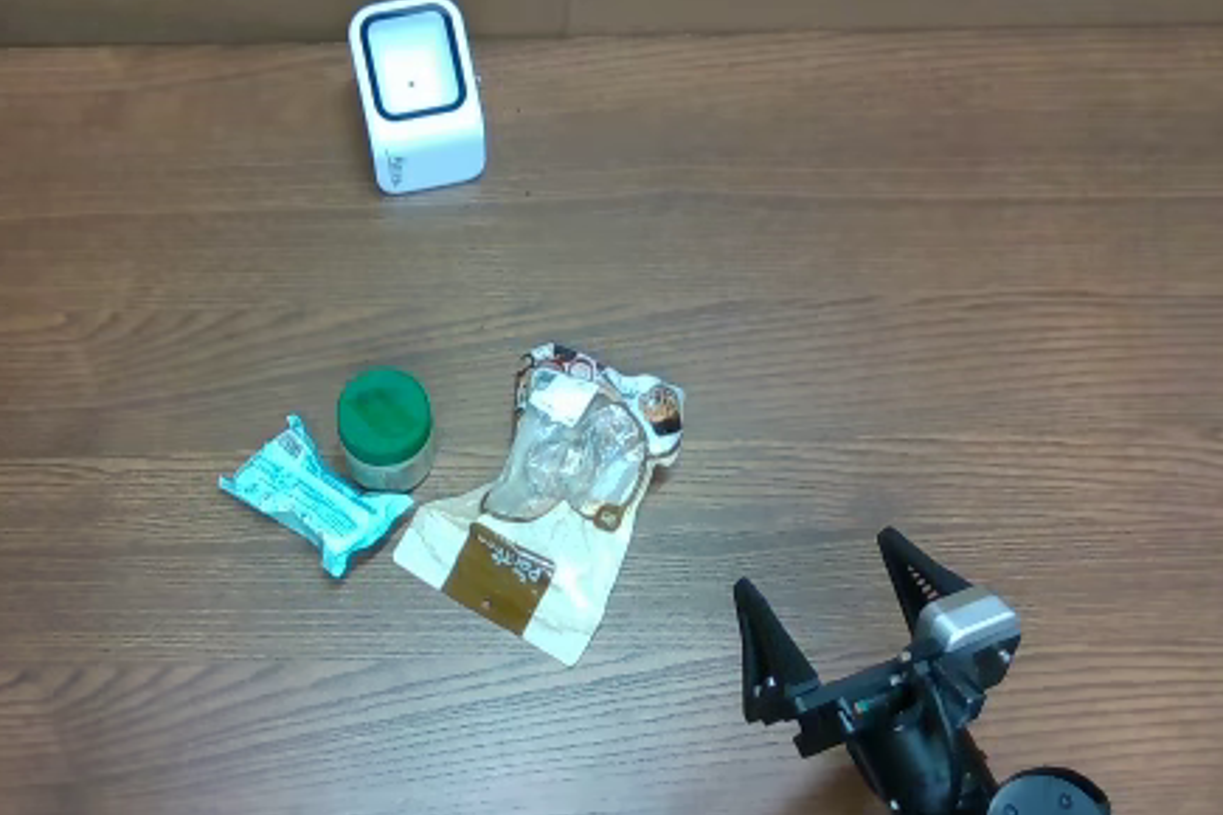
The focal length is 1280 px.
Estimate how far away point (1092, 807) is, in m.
0.593
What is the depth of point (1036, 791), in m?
0.596
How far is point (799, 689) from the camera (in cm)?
67.4
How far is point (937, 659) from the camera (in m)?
0.741
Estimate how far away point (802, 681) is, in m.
0.676
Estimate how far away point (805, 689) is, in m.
0.674
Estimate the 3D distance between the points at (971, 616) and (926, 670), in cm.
4.9
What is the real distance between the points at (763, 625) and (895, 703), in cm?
7.9
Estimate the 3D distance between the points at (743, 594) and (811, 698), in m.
0.078
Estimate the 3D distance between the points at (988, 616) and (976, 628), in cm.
2.0
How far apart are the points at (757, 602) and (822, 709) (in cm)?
6.8
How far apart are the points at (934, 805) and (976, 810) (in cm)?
6.1
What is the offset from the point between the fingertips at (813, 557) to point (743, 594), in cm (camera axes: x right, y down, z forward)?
-4.5, 2.0, -1.7
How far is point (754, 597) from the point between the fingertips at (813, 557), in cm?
5.3
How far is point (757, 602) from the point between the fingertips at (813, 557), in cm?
5.5
